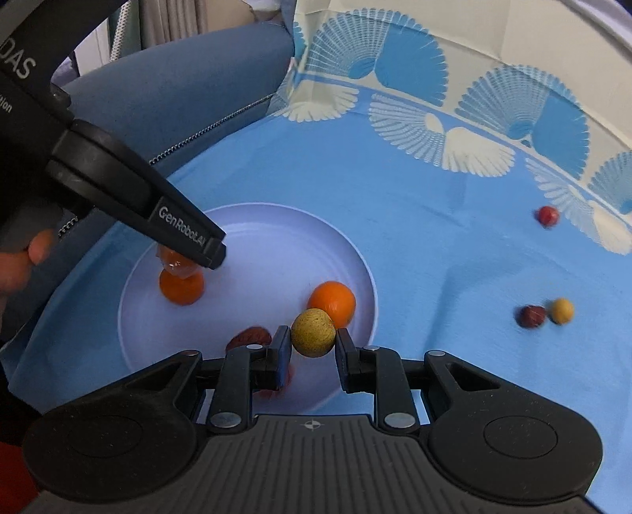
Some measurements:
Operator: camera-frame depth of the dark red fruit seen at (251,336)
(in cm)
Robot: 19.2 cm.
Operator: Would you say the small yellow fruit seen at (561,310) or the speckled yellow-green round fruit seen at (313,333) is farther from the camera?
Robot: The small yellow fruit.
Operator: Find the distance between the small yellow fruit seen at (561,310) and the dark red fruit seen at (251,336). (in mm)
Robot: 284 mm.
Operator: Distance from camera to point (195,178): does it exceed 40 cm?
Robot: No.
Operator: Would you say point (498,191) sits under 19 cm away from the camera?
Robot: No.
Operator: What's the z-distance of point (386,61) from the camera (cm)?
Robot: 42.0 cm.
